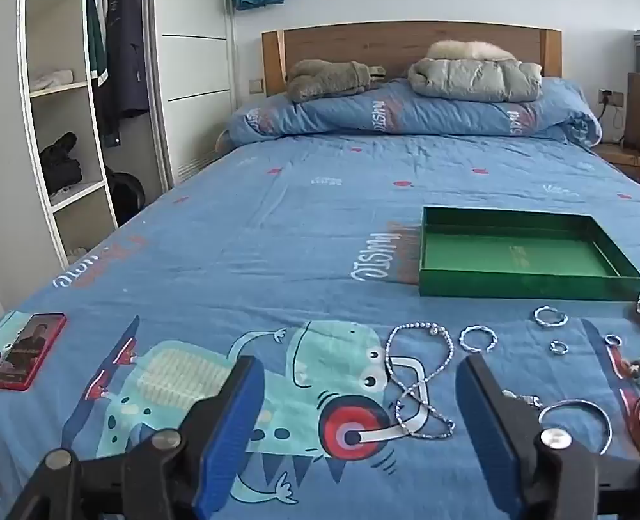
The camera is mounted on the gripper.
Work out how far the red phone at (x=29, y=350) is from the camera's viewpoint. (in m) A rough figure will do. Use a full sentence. The depth of the red phone at (x=29, y=350) is 0.43 meters.
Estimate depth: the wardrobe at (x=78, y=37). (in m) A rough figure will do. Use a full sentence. The estimated depth of the wardrobe at (x=78, y=37) from the camera is 1.04 meters.
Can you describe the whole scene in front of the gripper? A bedroom is seen from the foot of a bed with blue bedding and a wooden headboard. Jewellery, an open green tray and a phone lie on the bed, with folded bundles on top of the pillows. An open wardrobe with shelves and hanging clothes stands on the left.
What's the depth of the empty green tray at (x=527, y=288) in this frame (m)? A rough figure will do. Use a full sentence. Looking through the camera, the empty green tray at (x=527, y=288) is about 0.41 meters away.
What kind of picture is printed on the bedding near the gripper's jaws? It is a cartoon of a pale green, crocodile-like creature.
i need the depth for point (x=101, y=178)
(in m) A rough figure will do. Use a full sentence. The estimated depth of point (x=101, y=178) from the camera is 1.27 meters.
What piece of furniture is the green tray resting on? The bed
